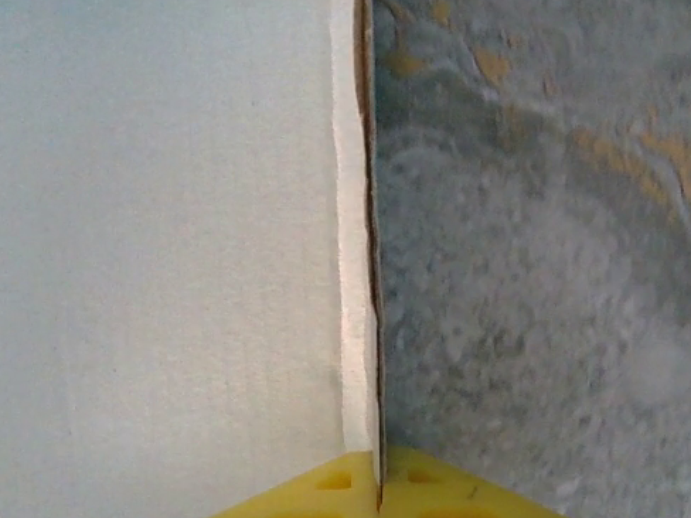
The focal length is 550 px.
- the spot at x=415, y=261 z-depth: 100 millimetres.
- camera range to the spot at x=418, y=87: 96 millimetres.
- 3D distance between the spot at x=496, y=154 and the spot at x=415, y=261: 23 millimetres.
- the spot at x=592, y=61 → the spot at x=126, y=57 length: 85 millimetres.
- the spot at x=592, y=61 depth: 90 millimetres.
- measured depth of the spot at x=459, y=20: 94 millimetres.
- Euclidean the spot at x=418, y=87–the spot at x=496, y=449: 68 millimetres.
